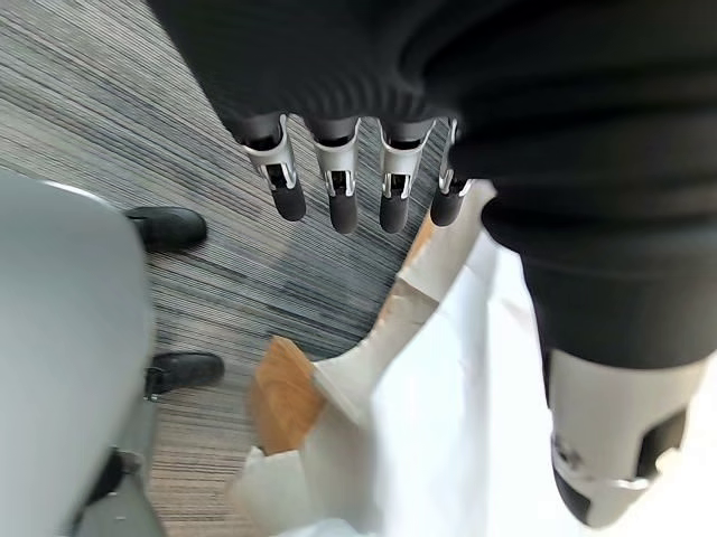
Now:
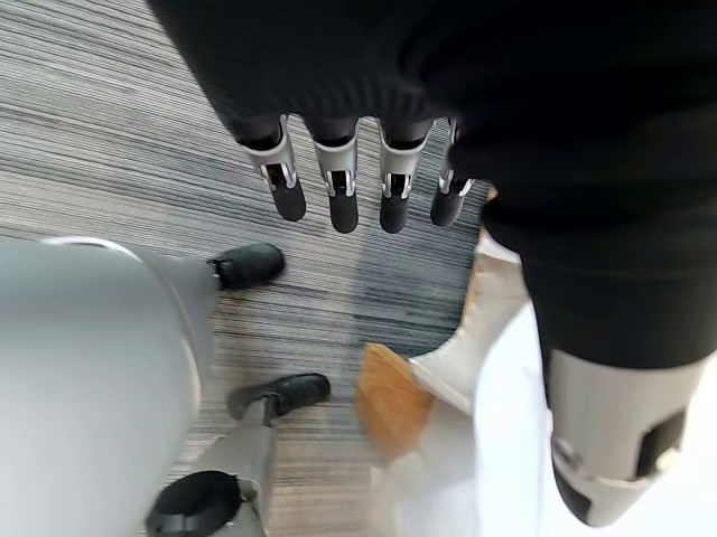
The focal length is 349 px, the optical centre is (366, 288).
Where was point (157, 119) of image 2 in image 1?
[100, 45]
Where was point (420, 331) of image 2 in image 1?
[330, 334]
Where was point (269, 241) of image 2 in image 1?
[194, 208]
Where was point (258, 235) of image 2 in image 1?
[181, 199]
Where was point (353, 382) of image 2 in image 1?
[249, 371]
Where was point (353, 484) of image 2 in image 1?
[224, 475]
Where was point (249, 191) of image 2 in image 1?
[185, 152]
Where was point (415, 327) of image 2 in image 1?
[325, 329]
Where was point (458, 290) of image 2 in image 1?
[374, 303]
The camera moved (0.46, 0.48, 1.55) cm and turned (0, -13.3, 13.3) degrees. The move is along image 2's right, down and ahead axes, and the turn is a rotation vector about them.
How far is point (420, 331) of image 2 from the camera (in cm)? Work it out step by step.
Same point in image 1: (330, 334)
Lens distortion: small
With the camera's turn undone = (330, 334) rotated by (0, 13.3, -13.3) degrees = (422, 332)
Parallax in x = 422 - 420 = 2 px, too small to triangulate
Depth by eye ~ 71.3 cm
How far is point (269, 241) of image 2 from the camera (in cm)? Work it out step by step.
Same point in image 1: (194, 208)
Lens distortion: small
With the camera's turn undone = (194, 208) rotated by (0, 13.3, -13.3) degrees = (273, 244)
Parallax in x = 273 - 269 = 4 px, too small to triangulate
Depth by eye ~ 59.7 cm
